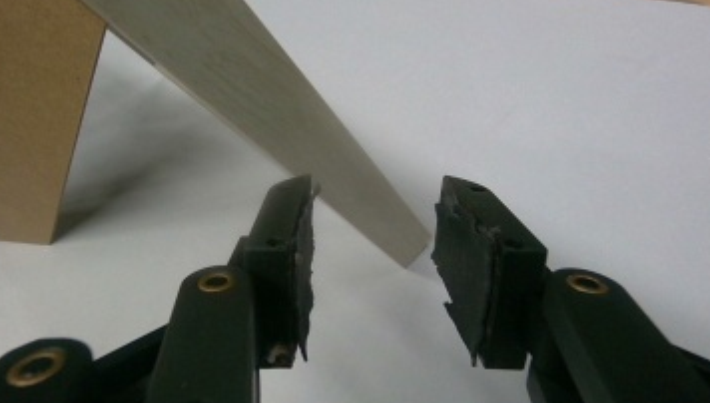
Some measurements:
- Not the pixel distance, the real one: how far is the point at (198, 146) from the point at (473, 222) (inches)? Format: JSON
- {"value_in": 8.7}
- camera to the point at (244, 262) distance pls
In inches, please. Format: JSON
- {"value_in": 2.9}
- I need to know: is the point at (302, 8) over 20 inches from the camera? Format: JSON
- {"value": false}
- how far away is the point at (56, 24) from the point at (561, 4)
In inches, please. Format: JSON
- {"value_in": 11.0}
